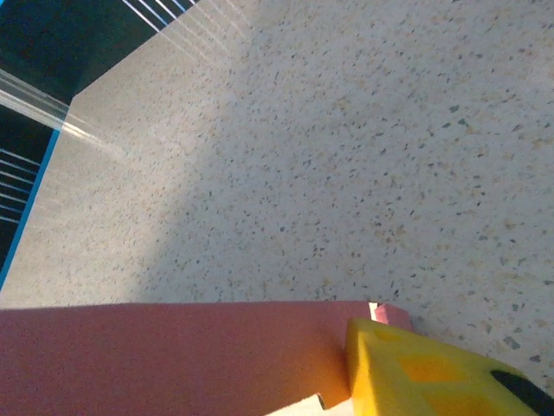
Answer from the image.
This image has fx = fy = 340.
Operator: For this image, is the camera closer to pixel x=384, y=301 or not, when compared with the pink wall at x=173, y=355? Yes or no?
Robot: no
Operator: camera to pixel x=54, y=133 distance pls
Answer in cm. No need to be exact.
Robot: 63
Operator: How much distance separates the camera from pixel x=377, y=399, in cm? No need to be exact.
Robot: 6
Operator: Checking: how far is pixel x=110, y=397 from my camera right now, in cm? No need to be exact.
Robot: 5
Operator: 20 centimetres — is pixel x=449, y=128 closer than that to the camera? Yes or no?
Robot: yes
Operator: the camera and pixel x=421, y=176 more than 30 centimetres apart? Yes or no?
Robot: no
